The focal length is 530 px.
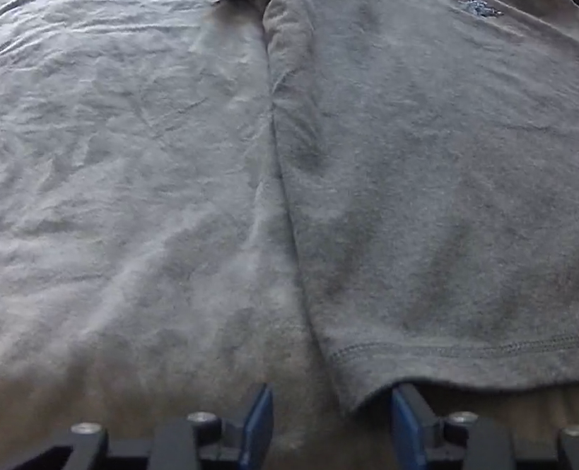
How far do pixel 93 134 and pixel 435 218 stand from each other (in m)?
0.19

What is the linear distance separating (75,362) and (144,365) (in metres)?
0.03

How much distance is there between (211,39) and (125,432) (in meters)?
0.29

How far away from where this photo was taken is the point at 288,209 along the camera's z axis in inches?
9.58

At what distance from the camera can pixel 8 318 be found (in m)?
0.19

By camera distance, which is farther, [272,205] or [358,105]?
[358,105]

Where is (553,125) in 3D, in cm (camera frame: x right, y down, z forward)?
(17.8, -7.8, 32.4)

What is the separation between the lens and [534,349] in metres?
0.19

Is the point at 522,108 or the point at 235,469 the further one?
the point at 522,108

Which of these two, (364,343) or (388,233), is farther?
(388,233)

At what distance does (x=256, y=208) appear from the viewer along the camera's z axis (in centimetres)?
24.5

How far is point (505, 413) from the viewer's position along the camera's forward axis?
0.18 metres

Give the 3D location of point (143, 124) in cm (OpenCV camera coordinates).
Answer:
(-8.3, -6.4, 29.0)

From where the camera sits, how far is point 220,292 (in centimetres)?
20.8

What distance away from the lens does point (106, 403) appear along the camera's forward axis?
0.17m

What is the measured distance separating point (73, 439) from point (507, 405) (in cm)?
15.7

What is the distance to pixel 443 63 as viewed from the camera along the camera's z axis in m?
0.37
